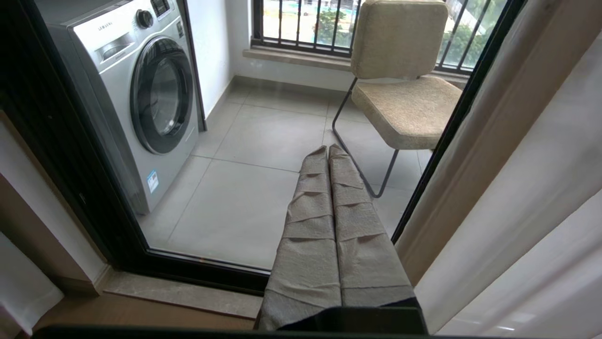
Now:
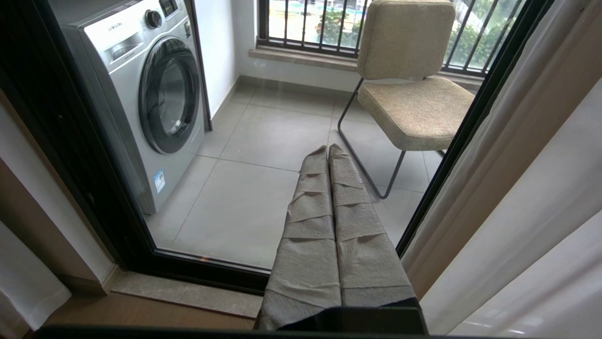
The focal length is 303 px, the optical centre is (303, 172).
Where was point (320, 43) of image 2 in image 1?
[315, 43]
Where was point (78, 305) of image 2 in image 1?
[70, 305]
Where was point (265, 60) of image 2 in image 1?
[261, 60]
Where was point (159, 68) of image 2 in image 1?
[151, 68]
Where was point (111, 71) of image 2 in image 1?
[101, 71]
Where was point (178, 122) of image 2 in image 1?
[172, 122]
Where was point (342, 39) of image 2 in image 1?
[337, 39]
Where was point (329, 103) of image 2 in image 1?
[324, 103]
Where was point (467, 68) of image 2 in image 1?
[461, 67]
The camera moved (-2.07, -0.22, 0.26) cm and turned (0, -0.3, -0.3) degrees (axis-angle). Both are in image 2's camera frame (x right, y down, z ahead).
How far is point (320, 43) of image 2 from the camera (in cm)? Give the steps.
Match in image 1: (315, 43)
Lens distortion: small
Without the rotation = (315, 43) rotated by (0, 0.3, 0.3) degrees = (317, 43)
Shift in x = 317 − 320 = -3 px, too small to triangulate
Depth by eye ≈ 198.5 cm
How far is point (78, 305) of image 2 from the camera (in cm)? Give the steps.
Match in image 1: (70, 305)
Lens distortion: small
Without the rotation = (70, 305) rotated by (0, 0.3, 0.3) degrees = (72, 303)
Shift in x = 72 − 78 = -6 px, too small to triangulate
Depth by eye ≈ 105.1 cm
